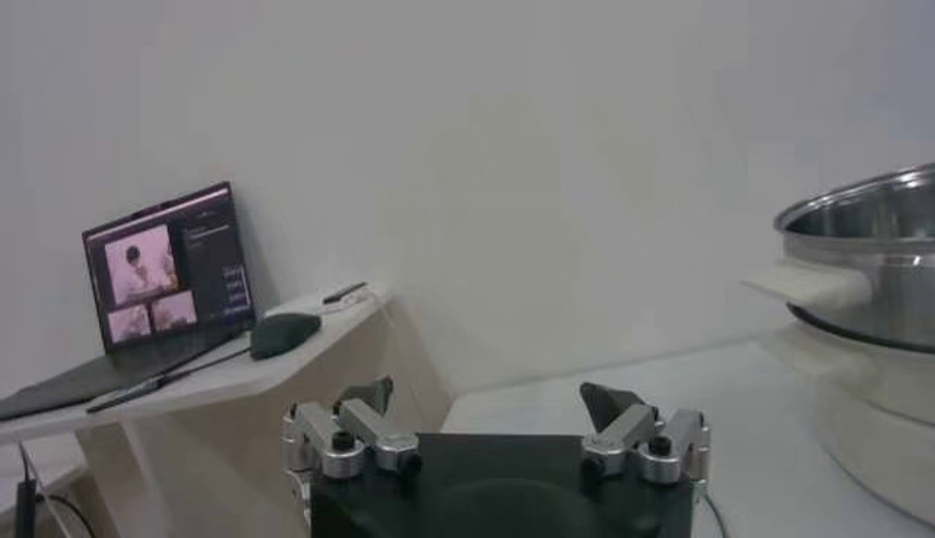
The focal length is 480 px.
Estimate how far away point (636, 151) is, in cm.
69.1
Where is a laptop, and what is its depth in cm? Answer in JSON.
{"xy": [167, 269], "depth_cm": 88.8}
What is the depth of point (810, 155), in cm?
64.1
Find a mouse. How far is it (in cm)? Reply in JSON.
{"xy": [281, 334], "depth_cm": 57.6}
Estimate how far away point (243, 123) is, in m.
0.83
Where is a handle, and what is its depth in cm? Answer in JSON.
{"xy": [810, 284], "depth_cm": 33.6}
